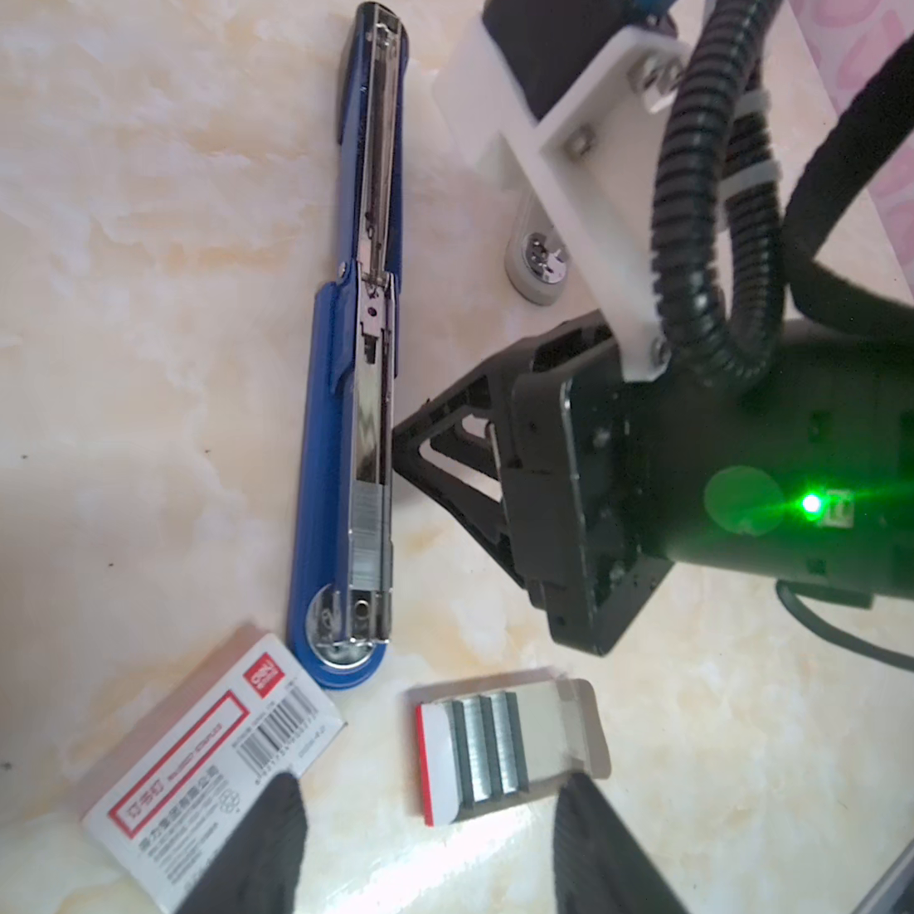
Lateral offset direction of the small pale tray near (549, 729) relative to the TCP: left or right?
Right.

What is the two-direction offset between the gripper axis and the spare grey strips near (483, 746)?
Right 2.4 centimeters, down 9.7 centimeters.

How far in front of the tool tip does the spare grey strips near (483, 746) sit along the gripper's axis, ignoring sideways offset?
9.2 centimeters.

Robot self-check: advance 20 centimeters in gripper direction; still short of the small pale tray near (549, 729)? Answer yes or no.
No.

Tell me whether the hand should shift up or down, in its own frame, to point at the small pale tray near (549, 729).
Down.

